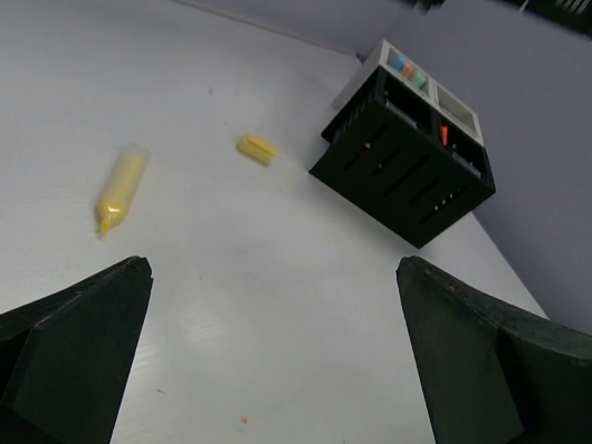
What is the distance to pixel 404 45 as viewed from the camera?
916mm

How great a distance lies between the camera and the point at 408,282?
0.456ft

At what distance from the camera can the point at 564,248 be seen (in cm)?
72.8

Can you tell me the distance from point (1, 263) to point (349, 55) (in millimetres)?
806

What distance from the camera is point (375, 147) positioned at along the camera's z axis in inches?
20.08

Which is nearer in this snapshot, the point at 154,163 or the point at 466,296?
the point at 466,296

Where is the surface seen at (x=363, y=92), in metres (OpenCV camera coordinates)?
(0.087, -0.168, 0.562)

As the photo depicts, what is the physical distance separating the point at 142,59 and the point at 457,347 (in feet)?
1.633

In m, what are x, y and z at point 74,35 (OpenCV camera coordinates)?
(-0.235, -0.198, 0.453)

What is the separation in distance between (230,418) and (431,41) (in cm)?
82.0

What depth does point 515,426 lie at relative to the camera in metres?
0.073

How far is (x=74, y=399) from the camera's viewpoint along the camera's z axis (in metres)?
0.097

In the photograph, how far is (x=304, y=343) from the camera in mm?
385

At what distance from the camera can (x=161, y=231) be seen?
0.368 m

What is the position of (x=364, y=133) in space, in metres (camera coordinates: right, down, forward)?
(0.079, -0.102, 0.502)

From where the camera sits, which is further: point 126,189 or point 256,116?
point 256,116

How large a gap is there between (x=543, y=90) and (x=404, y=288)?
0.746 meters

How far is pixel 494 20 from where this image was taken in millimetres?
783

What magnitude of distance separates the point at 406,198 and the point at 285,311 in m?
0.235

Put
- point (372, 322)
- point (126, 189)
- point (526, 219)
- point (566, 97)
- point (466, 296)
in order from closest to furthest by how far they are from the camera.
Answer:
point (466, 296) < point (126, 189) < point (372, 322) < point (566, 97) < point (526, 219)

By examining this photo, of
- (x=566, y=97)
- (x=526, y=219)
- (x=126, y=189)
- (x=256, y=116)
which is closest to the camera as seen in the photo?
(x=126, y=189)

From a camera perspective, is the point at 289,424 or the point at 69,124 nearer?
the point at 289,424

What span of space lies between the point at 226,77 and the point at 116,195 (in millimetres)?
285
